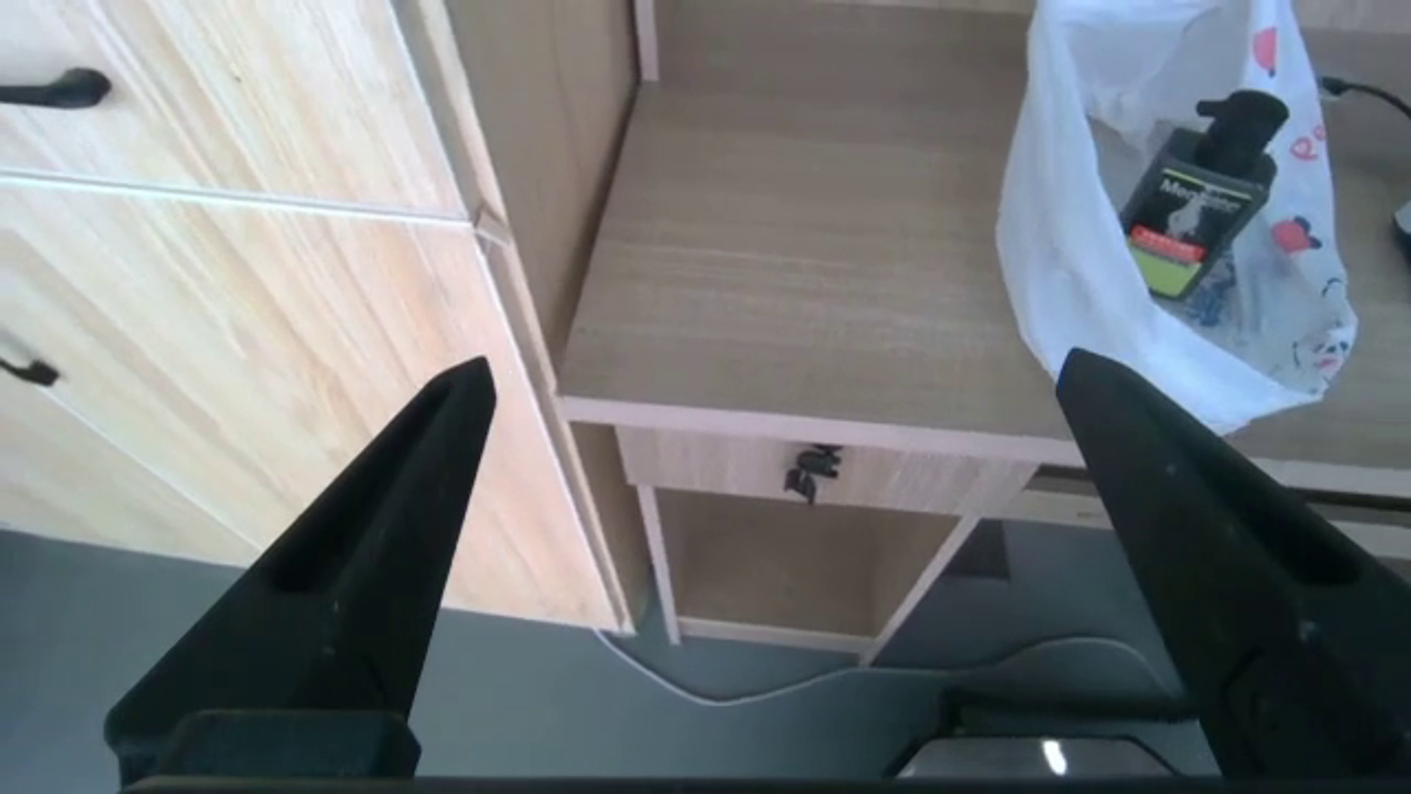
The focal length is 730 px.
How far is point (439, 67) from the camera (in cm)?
31.9
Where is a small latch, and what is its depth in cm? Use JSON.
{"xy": [816, 464], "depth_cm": 48.6}
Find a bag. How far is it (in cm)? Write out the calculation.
Location: (1286, 318)
Endpoints: (999, 216), (1332, 216)
Span in the image = 1332 − 999 = 333 px
Physical span ≈ 20.2 cm
Distance from the camera = focal length × physical span ÷ span in the image = 730 × 20.2 ÷ 333 = 44.3 cm
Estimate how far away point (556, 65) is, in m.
0.439
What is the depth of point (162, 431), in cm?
66.1
